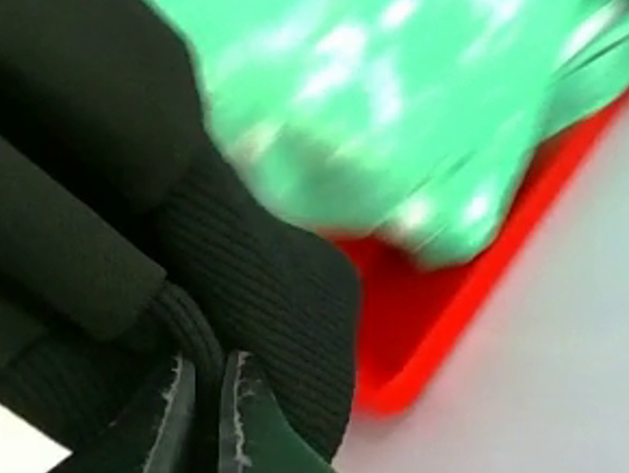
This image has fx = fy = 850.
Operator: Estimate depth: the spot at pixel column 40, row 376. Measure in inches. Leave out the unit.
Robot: 5
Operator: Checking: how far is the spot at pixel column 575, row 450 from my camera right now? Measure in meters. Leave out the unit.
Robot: 0.28
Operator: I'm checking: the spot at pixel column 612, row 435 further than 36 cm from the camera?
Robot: no
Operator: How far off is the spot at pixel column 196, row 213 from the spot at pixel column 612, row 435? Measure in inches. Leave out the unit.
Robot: 8
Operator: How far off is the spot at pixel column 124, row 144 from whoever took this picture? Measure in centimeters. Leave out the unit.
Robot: 12
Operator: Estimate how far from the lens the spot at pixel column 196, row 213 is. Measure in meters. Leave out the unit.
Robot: 0.13
